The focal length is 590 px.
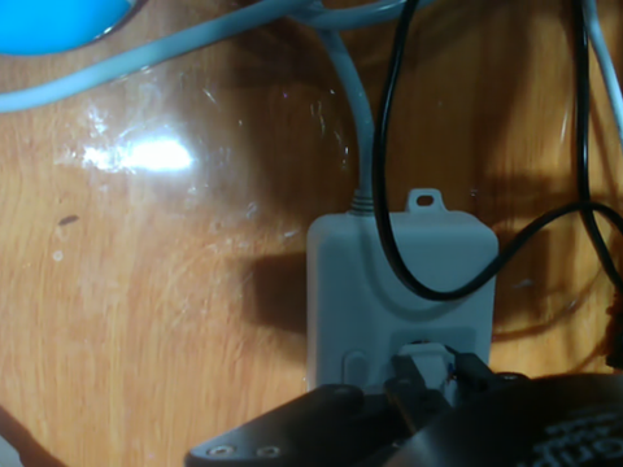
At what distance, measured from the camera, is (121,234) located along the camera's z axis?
0.231 metres

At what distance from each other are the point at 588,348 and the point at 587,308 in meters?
0.020

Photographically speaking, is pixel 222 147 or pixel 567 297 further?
pixel 567 297

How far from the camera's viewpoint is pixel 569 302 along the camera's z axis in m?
0.263

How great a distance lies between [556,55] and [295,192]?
120 mm

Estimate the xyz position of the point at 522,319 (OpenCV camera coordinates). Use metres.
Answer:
(0.095, 0.039, 0.262)

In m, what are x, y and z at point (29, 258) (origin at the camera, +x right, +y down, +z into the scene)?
(-0.107, 0.010, 0.229)

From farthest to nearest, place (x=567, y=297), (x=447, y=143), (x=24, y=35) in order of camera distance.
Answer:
(x=567, y=297) → (x=447, y=143) → (x=24, y=35)

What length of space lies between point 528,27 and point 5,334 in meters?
0.239

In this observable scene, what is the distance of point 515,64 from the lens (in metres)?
0.235

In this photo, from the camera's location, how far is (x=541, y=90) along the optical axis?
238mm

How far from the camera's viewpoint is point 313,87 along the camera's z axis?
0.227 metres

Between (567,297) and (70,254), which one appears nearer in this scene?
(70,254)

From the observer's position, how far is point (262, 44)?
22.1cm

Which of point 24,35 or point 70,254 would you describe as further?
point 70,254

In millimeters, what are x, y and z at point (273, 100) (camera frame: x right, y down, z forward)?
(-15, -51, 226)

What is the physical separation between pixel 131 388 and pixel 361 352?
111 mm

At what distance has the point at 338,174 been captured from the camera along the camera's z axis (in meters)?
0.236

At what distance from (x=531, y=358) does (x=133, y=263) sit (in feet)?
0.593

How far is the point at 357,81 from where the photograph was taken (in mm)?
224

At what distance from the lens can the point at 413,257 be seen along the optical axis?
183 millimetres

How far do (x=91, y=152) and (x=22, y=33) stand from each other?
47 millimetres

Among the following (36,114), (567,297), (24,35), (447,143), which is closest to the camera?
(24,35)
